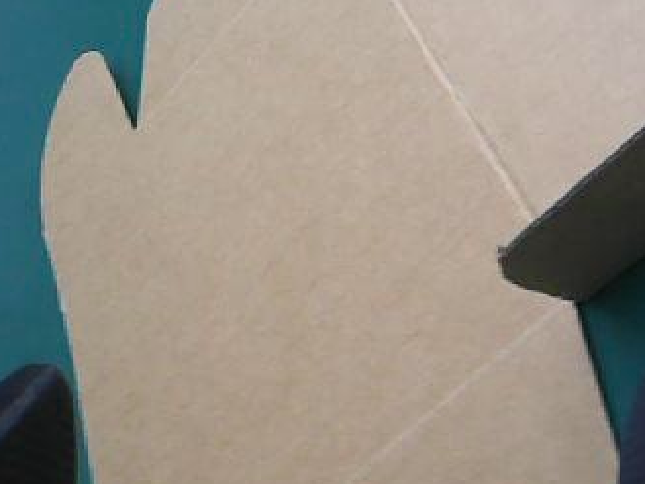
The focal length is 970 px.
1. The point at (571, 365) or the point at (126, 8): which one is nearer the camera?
The point at (571, 365)
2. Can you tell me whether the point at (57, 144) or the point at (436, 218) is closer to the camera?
The point at (436, 218)
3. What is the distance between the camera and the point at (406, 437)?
Around 36.4 cm
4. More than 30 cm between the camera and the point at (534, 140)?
Yes
